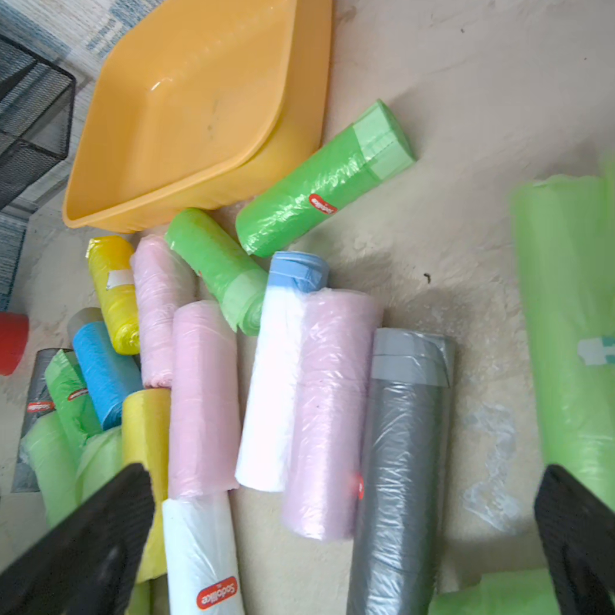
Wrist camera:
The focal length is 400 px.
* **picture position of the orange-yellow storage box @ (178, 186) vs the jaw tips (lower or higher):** higher
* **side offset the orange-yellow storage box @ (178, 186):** 14.2 cm left
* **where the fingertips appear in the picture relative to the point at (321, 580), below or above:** above
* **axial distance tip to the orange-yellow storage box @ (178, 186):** 26.2 cm
